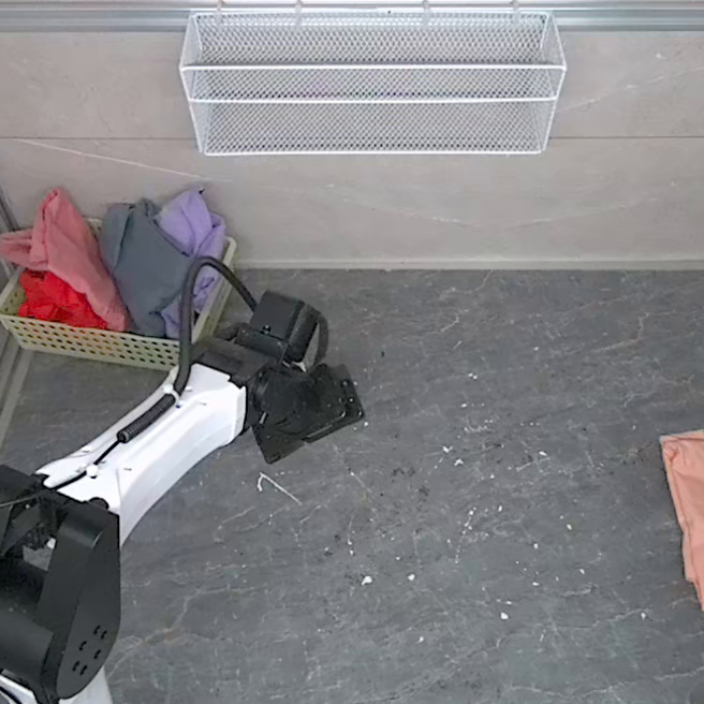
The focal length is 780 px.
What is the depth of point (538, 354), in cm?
112.5
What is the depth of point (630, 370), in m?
1.11
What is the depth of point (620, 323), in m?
1.16
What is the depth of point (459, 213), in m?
1.19
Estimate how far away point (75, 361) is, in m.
1.11
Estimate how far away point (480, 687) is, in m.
0.84
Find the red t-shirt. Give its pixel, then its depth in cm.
(41, 295), 101.1 cm
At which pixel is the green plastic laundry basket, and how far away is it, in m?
(113, 345), 1.065 m
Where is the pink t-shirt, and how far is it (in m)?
(58, 243), 1.067 m
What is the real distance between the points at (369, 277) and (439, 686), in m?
0.61
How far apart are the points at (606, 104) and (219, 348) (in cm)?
66.5
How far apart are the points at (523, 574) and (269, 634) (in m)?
0.30
